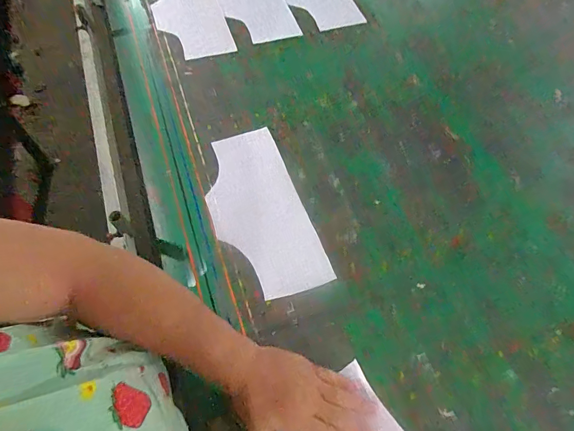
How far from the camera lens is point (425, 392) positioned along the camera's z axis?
530 mm

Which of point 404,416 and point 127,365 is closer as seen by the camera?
point 127,365

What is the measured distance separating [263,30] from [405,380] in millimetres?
1003

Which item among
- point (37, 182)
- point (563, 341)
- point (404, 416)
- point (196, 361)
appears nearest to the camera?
point (196, 361)

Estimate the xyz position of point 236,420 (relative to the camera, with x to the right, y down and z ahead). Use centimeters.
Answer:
(-6.3, 25.0, 46.7)

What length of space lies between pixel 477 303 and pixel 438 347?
0.346 ft

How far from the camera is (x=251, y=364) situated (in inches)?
19.13

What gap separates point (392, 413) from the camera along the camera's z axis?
51.4cm

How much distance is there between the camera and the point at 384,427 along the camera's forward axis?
496 mm

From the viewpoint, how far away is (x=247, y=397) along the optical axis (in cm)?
47.4

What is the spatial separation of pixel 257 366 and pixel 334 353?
0.388 feet

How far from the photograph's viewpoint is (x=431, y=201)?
2.268 ft

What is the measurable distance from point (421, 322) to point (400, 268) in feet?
0.276

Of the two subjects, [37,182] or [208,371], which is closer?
[208,371]

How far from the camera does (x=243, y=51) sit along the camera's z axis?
0.816 meters

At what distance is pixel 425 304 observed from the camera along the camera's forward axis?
586 millimetres

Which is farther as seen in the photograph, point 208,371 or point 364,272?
point 364,272

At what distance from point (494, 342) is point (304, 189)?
37.3cm

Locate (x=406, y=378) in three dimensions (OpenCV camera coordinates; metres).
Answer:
(0.162, 0.223, 0.536)

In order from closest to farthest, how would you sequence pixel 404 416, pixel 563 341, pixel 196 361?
pixel 196 361 < pixel 404 416 < pixel 563 341

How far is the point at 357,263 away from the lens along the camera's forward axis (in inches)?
24.23

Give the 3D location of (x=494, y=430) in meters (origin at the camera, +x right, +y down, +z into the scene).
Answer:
(0.265, 0.276, 0.511)

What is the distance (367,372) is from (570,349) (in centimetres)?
30.4
